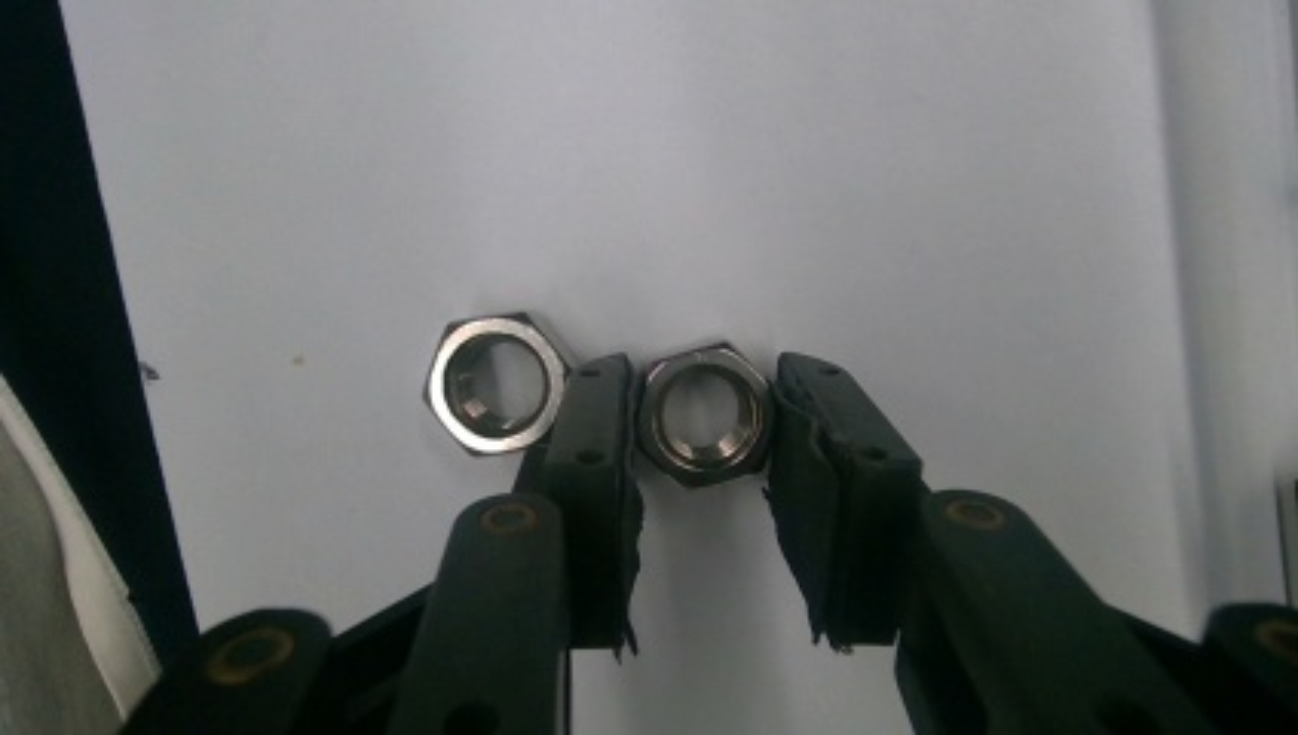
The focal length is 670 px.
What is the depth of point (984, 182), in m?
0.107
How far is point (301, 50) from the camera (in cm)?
10.6
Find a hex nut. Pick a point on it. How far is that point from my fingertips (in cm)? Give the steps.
Where the fingertips would meet: at (700, 406), depth ≈ 11.2 cm
Hex nut: at (488, 433), depth ≈ 10.3 cm
Forward = object depth - fingertip depth = 10.3 - 11.2 = -0.9 cm
Right of the fingertips ≈ -3.4 cm
Down from the fingertips ≈ 0.4 cm
Distance = √(forward² + right² + down²) = √((-0.9)² + (-3.4)² + 0.4²) = 3.5 cm
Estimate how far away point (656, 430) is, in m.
0.089
